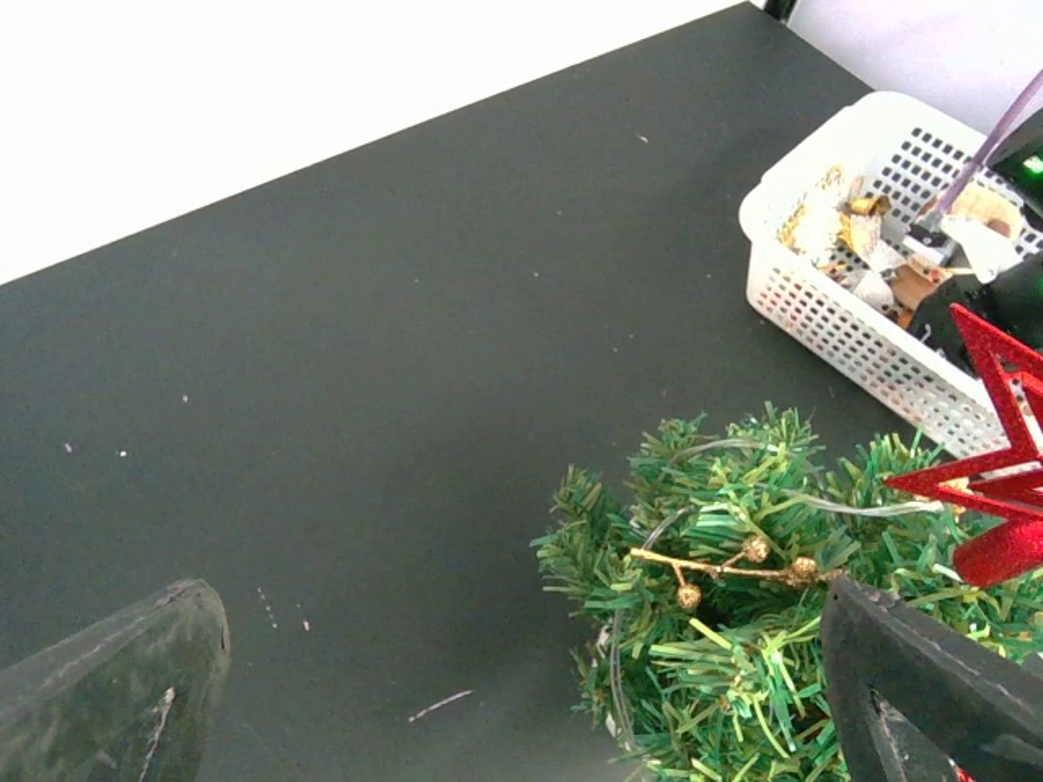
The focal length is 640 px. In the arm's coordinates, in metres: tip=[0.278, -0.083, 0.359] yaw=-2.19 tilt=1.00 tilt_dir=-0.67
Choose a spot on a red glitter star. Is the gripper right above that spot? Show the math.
Red glitter star: at (1007, 549)
Going straight down, the gripper lands at: (484, 746)
Offset right in the image ~ 0.114 m
Offset up in the image ~ 0.025 m
Image right, in the arm's axes = (cos(yaw), sin(yaw)) = (cos(-2.19), sin(-2.19)) = (-0.580, -0.814)
Image up, in the arm's axes = (-sin(yaw), cos(yaw)) = (0.814, -0.580)
Move = offset right * image right + offset up * image up = 0.114 * (-0.580, -0.814) + 0.025 * (0.814, -0.580) = (-0.046, -0.107) m
Target = tip + move = (0.278, -0.083) + (-0.046, -0.107) = (0.232, -0.190) m
Distance to move = sqrt((-0.046)**2 + (-0.107)**2) = 0.116 m
Lined up (within 0.02 m)? 0.116 >= 0.02, so no
